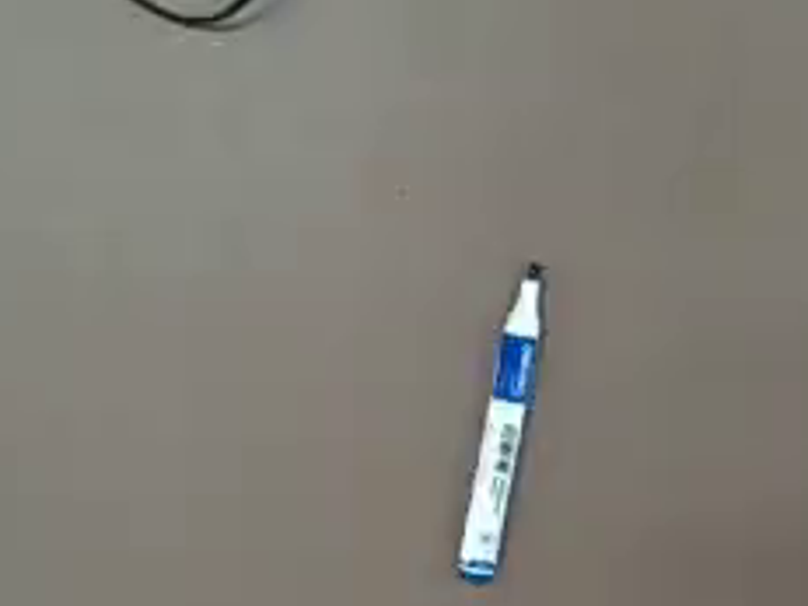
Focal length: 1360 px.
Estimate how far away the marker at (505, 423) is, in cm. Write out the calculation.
Real size ≈ 13.6 cm
Endpoints: (475, 579), (537, 262)
Size in pixels = √((537 − 475)² + (579 − 262)²) = 323 px
Distance = focal length × real size ÷ size in pixels = 1360 × 13.6 ÷ 323 = 57.3 cm
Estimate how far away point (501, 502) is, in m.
0.57
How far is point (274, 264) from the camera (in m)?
0.57
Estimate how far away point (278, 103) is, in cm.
56.6
